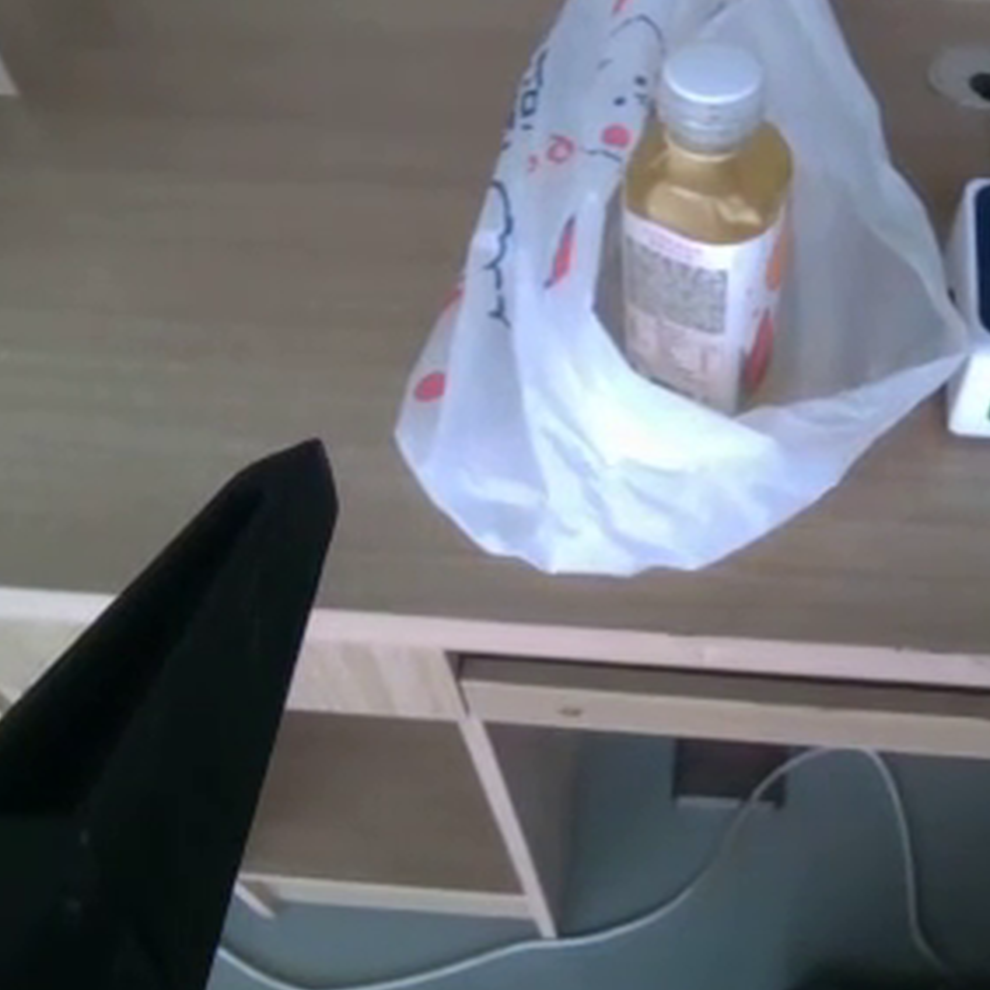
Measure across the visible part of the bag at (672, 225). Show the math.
Actual span ≈ 22.0 cm
Edge pixels: (498, 161), (967, 335)
Apparent span = √((967 - 498)² + (335 - 161)²) = 500 px
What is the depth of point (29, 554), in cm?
50.9
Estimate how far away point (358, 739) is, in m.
1.095
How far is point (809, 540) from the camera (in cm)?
51.3
